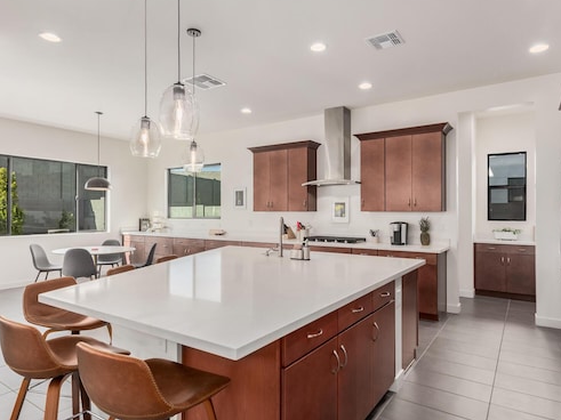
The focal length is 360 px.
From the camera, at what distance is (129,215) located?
815cm

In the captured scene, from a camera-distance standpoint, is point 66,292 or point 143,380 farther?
point 66,292

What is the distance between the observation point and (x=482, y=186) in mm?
5971

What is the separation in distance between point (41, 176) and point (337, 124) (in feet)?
18.1

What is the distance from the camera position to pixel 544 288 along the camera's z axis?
13.2ft

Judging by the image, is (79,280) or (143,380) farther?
(79,280)

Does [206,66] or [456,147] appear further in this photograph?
[456,147]

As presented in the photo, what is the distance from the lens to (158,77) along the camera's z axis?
423 cm

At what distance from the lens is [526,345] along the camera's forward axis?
136 inches

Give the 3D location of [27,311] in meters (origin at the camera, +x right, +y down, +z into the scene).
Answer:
(-1.52, 0.61, 2.21)

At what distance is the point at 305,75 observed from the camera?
4137 mm

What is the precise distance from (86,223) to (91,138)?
5.71ft

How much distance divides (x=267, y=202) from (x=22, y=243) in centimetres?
437

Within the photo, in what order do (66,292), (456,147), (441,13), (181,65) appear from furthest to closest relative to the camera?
(456,147) → (181,65) → (441,13) → (66,292)

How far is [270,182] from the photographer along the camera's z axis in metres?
6.18

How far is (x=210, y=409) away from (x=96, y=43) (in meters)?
3.38

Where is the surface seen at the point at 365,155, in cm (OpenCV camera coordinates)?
(125, -80, 519)

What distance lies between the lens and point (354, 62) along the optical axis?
372 centimetres

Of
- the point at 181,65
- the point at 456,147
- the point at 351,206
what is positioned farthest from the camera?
the point at 351,206

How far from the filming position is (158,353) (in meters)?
1.74

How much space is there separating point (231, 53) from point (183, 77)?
928 millimetres

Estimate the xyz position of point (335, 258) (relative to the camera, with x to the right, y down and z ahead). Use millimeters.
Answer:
(490, 429, 3151)

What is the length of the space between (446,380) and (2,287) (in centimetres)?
682
